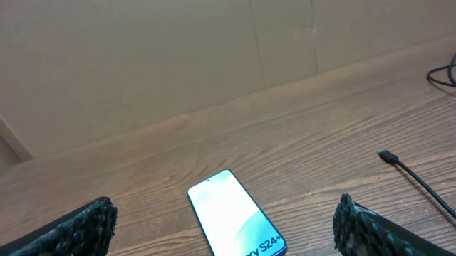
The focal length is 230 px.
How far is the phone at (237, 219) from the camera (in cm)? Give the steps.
Actual span ~ 7.2 cm
Endpoints: (206, 237), (260, 208)
Apparent span = sqrt((260 - 206)**2 + (237 - 208)**2) = 61 px
Distance = focal length * actual span / apparent span = 230 * 7.2 / 61 = 27.1 cm
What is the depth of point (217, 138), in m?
0.48
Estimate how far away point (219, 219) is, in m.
0.29
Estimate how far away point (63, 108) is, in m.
0.58
